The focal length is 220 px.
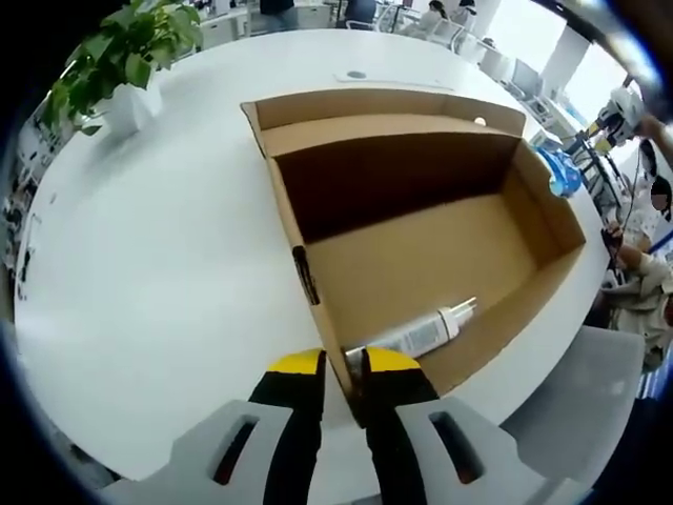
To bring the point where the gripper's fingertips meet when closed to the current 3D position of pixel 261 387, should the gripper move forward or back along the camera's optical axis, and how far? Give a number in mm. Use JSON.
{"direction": "back", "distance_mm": 56}

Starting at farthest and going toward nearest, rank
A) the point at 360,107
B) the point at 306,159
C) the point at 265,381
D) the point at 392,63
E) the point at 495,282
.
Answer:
the point at 392,63 > the point at 360,107 > the point at 495,282 > the point at 306,159 > the point at 265,381

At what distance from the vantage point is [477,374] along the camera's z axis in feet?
0.54

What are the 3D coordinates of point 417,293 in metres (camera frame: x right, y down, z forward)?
(0.065, 0.037, 0.185)

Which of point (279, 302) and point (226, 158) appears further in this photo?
point (226, 158)

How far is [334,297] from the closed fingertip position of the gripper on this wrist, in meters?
0.06

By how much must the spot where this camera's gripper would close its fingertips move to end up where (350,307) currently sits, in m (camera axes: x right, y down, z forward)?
(0.008, -0.004, 0.052)

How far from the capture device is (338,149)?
0.442 feet

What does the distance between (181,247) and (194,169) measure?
108 mm

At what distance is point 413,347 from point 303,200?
0.442ft

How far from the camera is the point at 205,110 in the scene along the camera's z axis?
0.27 m

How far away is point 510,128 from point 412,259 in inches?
9.02

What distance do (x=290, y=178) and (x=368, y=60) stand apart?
502 mm

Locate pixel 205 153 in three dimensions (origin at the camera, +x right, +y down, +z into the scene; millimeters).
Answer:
(-184, -129, 231)

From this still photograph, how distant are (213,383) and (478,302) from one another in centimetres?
25.6

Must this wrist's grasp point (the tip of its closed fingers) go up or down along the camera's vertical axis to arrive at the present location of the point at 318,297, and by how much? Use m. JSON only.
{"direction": "up", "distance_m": 0.029}

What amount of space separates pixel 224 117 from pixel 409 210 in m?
0.31

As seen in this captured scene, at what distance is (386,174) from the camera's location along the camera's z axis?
171mm

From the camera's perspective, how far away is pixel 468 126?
18.6 centimetres

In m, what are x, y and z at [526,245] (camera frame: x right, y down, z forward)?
(0.241, -0.007, 0.221)

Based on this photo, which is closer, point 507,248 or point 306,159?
point 306,159

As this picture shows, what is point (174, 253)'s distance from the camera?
0.584ft

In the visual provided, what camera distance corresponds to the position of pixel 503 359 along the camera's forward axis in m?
0.17

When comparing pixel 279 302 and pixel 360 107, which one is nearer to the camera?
pixel 279 302

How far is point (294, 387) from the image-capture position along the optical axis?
0.237 feet

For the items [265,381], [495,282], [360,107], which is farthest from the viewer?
[360,107]

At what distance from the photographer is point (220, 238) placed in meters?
0.19
